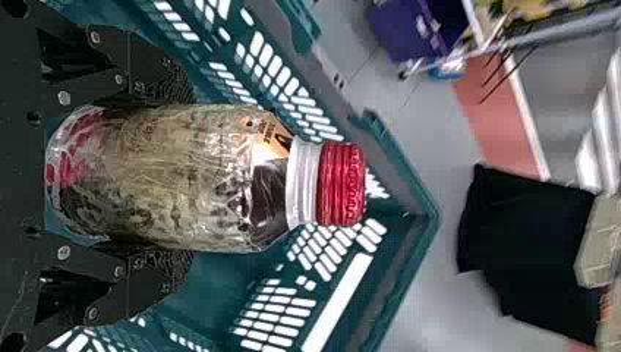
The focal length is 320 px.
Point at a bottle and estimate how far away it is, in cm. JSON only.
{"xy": [195, 178], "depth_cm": 13.2}
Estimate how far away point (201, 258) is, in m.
0.47
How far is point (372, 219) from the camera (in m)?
0.44
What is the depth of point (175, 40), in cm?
39.6
